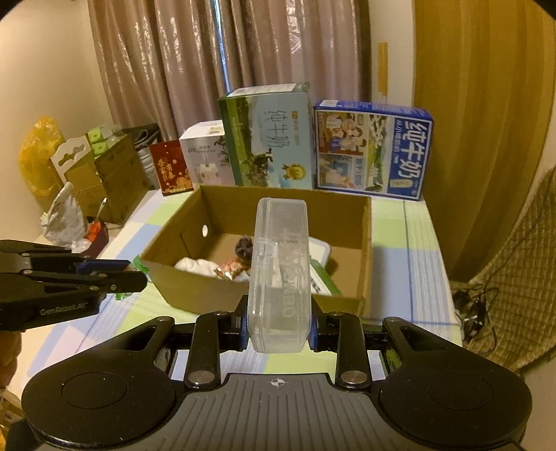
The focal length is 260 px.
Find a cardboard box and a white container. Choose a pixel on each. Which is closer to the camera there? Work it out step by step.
Cardboard box: at (338, 218), depth ≈ 47.1 cm
White container: at (278, 306), depth ≈ 10.7 cm
Depths: 10.7 < 47.1
Closer: white container
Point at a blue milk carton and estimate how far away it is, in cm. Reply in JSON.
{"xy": [371, 147], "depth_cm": 56.5}
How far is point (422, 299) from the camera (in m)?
0.409
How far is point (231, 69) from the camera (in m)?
1.237
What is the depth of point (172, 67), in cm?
127.4
